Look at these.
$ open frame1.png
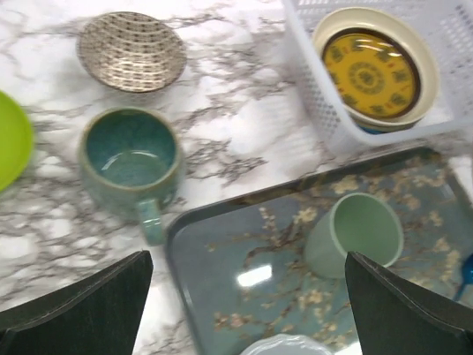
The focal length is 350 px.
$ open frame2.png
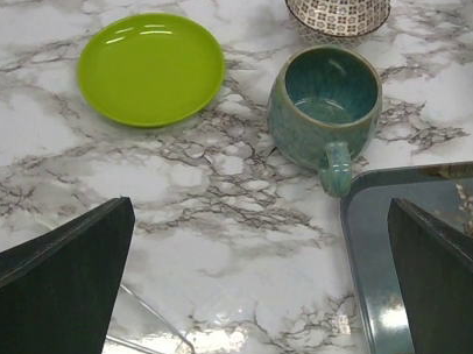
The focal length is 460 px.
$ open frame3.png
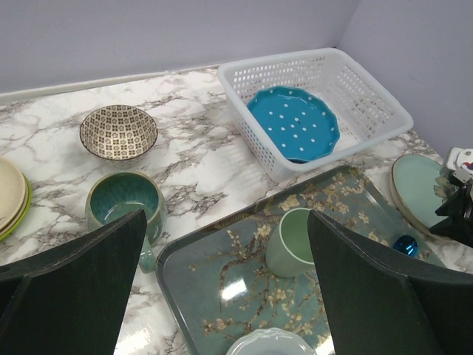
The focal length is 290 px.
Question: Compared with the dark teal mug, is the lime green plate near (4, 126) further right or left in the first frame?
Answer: Left.

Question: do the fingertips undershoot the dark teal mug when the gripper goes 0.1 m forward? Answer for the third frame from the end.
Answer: Yes.

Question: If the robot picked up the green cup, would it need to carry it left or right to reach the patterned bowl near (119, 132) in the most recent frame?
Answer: Left.

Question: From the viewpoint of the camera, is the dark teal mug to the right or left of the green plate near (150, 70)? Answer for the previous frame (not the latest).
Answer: Right.

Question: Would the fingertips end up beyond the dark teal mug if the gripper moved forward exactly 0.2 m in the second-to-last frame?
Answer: No.

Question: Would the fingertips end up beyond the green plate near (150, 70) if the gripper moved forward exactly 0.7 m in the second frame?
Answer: Yes.

